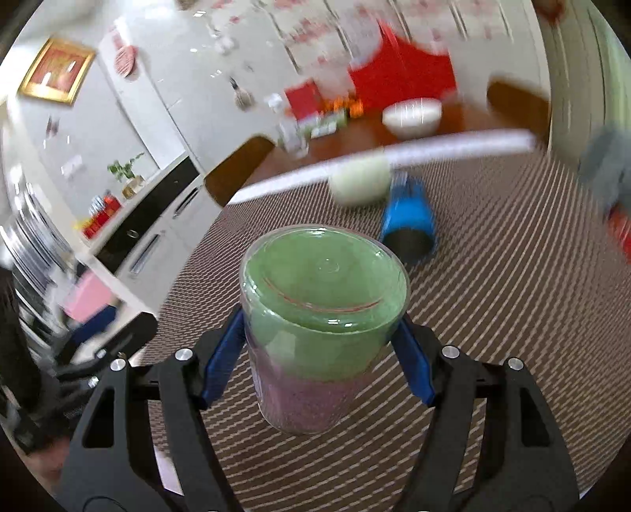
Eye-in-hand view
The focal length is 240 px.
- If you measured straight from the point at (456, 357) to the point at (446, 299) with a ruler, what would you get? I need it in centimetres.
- 19.3 centimetres
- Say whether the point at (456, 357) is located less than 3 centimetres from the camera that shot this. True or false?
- False
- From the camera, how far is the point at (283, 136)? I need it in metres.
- 0.718 metres
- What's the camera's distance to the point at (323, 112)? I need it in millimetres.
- 963 millimetres
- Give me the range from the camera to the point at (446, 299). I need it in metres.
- 0.237 metres
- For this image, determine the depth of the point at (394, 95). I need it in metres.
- 0.782 metres
